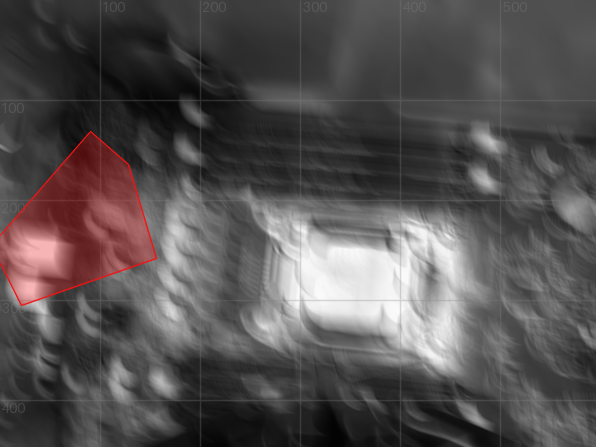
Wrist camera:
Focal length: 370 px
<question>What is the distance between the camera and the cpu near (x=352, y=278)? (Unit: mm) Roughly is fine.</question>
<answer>188 mm</answer>
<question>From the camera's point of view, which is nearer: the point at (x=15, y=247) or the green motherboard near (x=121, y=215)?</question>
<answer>The point at (x=15, y=247)</answer>
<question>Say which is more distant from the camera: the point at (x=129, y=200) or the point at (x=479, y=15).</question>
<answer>The point at (x=129, y=200)</answer>
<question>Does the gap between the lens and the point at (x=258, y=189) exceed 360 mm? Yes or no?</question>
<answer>No</answer>
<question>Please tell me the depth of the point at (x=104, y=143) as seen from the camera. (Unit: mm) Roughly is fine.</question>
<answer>205 mm</answer>
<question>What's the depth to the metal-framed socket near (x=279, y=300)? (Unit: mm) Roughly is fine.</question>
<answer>193 mm</answer>
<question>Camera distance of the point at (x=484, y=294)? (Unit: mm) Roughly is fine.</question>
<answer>194 mm</answer>
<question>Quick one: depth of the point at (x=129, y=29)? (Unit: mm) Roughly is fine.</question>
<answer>146 mm</answer>
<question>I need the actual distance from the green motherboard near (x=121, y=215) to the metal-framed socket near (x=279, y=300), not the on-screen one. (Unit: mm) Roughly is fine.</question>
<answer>98 mm</answer>
